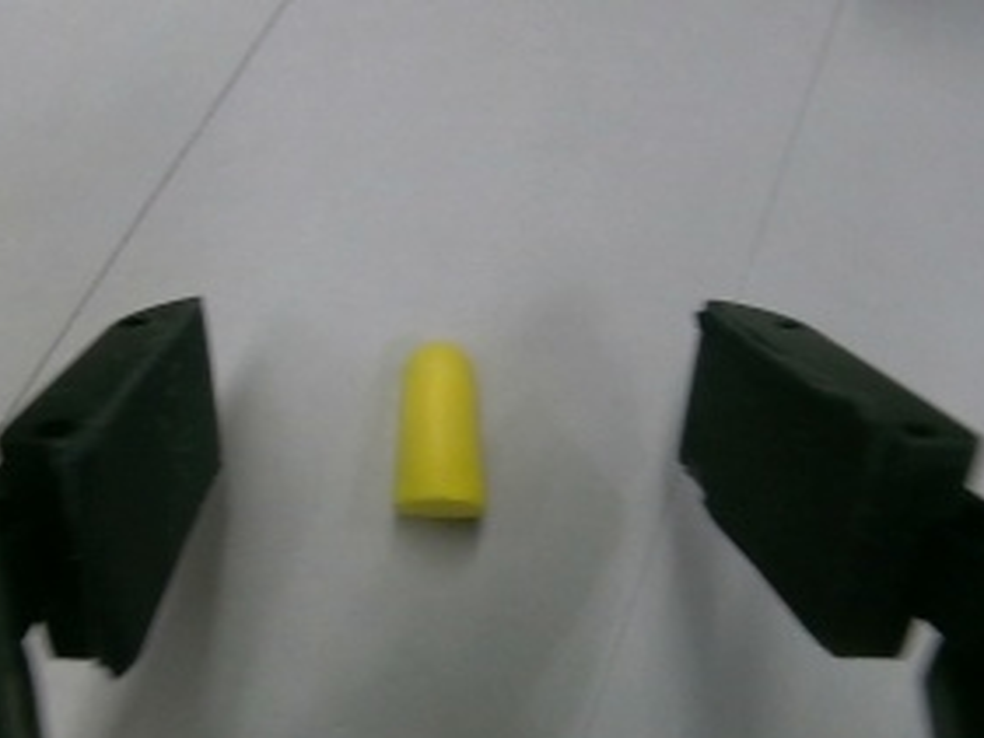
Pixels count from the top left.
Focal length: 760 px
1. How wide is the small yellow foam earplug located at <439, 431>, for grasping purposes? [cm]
approximately 1.2 cm
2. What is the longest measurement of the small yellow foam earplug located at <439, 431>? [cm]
approximately 2.5 cm
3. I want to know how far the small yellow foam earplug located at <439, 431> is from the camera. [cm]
approximately 10.2 cm
